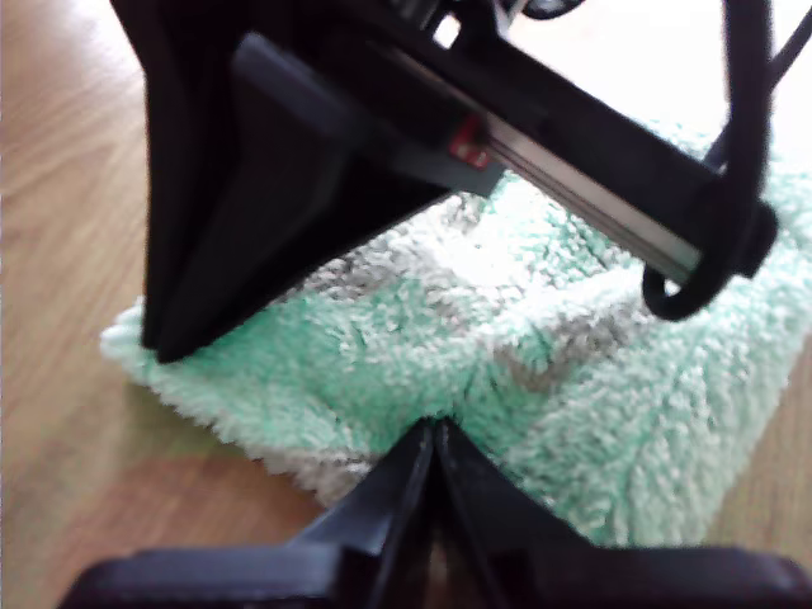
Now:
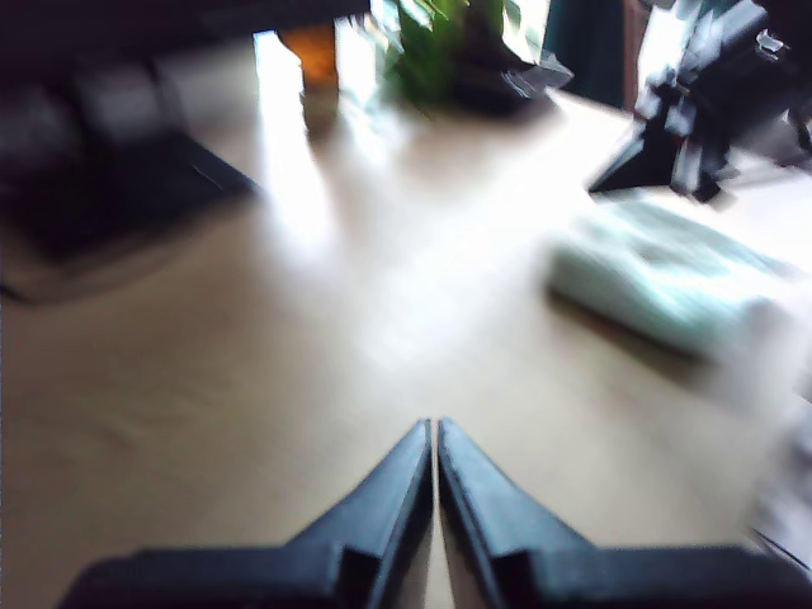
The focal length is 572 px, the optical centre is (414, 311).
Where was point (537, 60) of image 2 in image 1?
out of view
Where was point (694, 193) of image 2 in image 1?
moved
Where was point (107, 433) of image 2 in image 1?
out of view
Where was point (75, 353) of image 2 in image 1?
out of view
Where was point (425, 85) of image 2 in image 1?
out of view
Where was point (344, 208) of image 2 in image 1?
out of view
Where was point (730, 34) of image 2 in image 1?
out of view
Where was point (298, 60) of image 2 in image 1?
out of view
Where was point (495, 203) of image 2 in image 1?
out of view
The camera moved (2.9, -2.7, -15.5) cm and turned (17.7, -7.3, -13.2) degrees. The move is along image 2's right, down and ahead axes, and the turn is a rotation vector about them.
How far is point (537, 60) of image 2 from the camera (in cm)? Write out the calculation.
Same point in image 1: out of view, so can't triangulate
Estimated depth: about 73.9 cm
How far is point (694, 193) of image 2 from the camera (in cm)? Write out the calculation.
Same point in image 1: it moved, so can't triangulate
Estimated depth: about 27.6 cm
